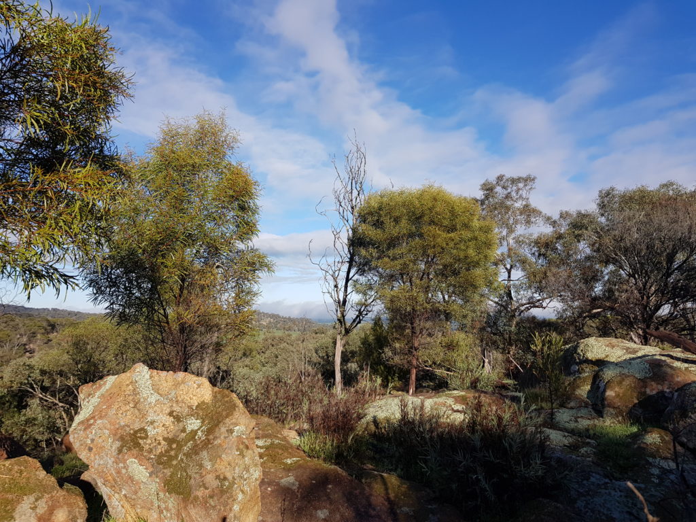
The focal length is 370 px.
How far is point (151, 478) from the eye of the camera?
3.73 metres

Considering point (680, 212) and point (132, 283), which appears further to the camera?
point (680, 212)

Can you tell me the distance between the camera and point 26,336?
107ft

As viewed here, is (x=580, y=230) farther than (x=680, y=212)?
Yes

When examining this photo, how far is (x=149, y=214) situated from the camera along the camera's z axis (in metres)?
8.81

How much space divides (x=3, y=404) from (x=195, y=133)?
14.5 meters

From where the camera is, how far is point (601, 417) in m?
7.27

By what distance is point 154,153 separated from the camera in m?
9.51

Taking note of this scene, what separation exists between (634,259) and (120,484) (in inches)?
826

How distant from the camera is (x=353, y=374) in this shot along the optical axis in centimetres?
2120

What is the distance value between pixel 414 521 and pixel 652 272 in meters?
18.8

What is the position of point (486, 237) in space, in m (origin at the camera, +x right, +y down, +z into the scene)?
(5.77, -0.98, 15.62)

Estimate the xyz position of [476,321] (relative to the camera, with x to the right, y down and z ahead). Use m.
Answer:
(6.28, 2.97, 18.28)

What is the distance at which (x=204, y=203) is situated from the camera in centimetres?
936

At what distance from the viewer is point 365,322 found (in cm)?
2009

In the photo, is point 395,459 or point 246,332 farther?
point 246,332

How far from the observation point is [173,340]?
973 centimetres

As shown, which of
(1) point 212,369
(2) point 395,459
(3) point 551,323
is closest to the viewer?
(2) point 395,459

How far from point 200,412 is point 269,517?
1283 mm

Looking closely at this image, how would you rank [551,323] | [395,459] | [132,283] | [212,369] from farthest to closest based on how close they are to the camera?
[551,323]
[212,369]
[132,283]
[395,459]

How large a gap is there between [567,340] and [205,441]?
20734mm

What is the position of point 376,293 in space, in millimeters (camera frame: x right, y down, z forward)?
(1224, 1368, 15883)

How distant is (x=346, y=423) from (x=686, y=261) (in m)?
17.7
